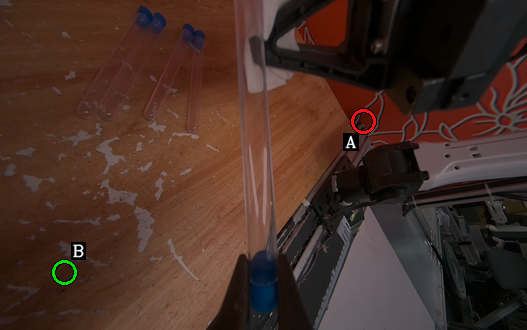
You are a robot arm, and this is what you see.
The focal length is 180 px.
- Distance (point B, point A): 0.69 m
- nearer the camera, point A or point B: point B
